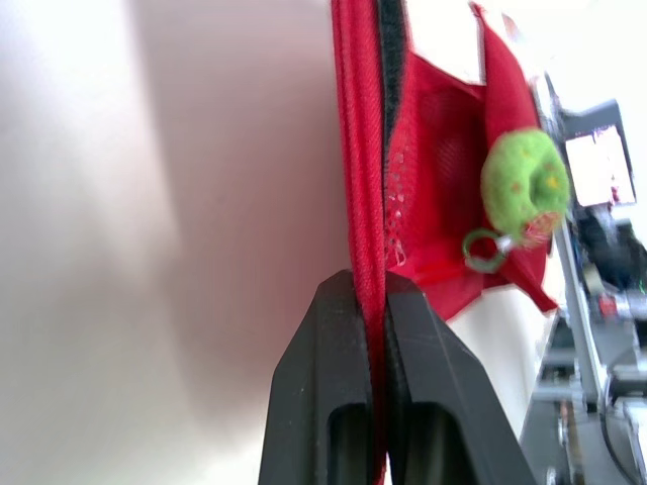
Can you tell how far the red hem at (362, 202) is from the camera? Reply in plain English.
Answer: About 7.3 cm from the camera.
Pixel (89, 298) from pixel (81, 260), distance? Reply in plain English.
Answer: Around 0.9 cm.
Find the depth of pixel (362, 301). Reply in plain English.
Answer: Close to 7.1 cm.
